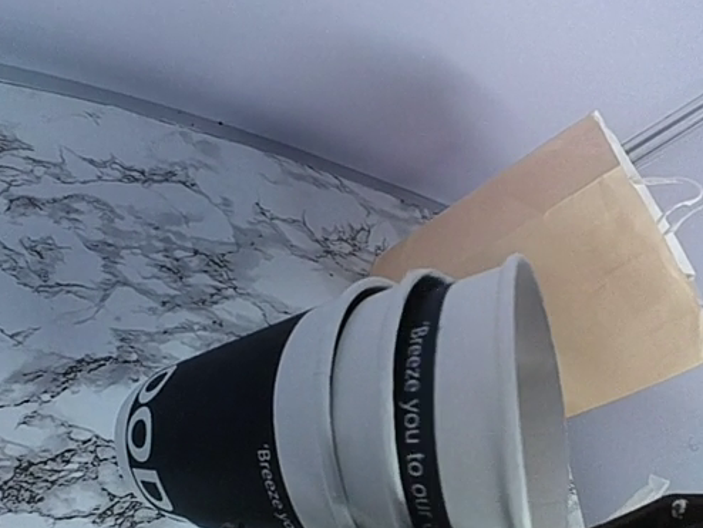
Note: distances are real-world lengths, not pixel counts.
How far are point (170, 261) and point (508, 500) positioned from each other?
311 mm

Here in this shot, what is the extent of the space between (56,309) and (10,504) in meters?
0.124

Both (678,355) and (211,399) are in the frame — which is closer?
(211,399)

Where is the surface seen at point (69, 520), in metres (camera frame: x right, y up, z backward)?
(-0.156, -0.139, -0.206)

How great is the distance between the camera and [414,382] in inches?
3.66

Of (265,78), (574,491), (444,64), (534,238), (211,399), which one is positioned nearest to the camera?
(211,399)

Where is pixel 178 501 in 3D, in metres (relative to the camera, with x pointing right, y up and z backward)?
(-0.054, -0.074, -0.131)

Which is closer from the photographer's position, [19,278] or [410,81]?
[19,278]

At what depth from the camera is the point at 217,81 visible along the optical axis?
425 mm

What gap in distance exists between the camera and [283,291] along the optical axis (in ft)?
1.320

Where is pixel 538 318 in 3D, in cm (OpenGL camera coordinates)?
(5.9, -1.6, -14.3)

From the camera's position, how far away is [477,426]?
0.082m

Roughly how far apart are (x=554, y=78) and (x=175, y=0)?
426 millimetres

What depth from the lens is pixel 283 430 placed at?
0.343ft

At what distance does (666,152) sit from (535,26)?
1.244 feet

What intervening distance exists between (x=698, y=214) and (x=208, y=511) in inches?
29.95

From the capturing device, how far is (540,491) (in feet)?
0.431

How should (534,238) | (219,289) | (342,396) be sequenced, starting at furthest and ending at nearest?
(219,289) → (534,238) → (342,396)

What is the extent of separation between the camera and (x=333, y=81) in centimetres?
46.5

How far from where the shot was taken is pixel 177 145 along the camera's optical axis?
1.301 feet

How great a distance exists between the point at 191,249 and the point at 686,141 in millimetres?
732

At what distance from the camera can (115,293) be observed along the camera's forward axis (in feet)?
0.972
